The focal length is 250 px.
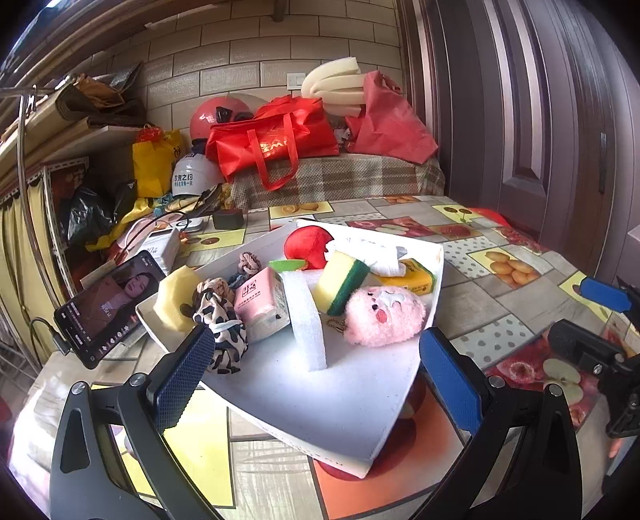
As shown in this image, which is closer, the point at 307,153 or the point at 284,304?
the point at 284,304

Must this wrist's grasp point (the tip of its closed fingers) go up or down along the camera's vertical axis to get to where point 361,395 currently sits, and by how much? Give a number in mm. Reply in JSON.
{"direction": "down", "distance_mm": 66}

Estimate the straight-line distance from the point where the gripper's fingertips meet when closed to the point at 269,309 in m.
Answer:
0.080

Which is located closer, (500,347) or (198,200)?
(500,347)

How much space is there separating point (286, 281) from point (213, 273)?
12.2 cm

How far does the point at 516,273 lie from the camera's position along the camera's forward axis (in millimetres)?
302

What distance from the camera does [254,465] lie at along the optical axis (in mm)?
116

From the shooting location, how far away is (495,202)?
29.33 inches

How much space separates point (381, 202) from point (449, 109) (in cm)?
50.5

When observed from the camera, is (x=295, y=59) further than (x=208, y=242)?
Yes

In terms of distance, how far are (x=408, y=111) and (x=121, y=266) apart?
2.888ft

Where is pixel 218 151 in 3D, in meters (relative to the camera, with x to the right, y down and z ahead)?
(-0.303, -0.341, 0.666)

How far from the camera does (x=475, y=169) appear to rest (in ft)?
2.526

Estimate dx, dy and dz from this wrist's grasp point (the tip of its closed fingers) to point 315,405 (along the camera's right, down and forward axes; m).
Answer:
(-0.001, 0.070, 0.029)

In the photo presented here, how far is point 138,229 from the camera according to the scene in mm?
712

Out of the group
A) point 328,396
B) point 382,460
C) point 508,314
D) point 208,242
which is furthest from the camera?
point 208,242

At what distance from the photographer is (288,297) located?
195 mm

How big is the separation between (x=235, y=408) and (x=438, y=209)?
0.628m

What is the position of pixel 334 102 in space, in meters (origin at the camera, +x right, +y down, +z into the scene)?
(0.063, -0.560, 0.735)

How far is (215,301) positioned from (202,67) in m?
1.134

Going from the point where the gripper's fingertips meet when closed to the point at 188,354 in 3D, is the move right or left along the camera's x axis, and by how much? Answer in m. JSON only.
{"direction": "left", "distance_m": 0.049}

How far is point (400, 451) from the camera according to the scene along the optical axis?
12.1 cm

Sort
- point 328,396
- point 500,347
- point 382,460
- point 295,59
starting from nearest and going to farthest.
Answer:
point 382,460
point 328,396
point 500,347
point 295,59

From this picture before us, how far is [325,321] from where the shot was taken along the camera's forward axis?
0.795ft

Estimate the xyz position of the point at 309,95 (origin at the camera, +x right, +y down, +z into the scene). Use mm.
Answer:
(-25, -579, 713)

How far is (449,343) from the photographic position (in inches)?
3.46

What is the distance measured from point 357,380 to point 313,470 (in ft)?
0.267
